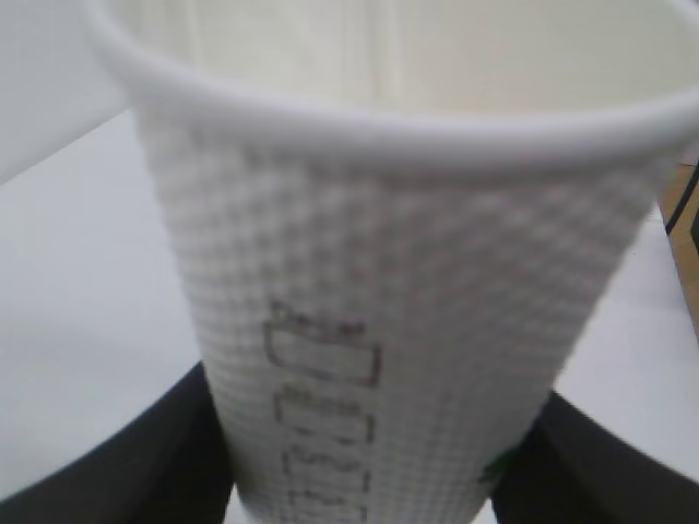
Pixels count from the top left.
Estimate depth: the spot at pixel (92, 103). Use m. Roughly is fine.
0.59
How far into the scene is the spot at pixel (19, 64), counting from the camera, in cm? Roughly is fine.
50
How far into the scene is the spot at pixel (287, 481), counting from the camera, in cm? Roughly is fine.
8
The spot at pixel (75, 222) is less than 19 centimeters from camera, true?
no
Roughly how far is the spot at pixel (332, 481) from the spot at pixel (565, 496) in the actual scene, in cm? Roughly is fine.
3
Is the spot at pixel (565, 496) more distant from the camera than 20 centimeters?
no
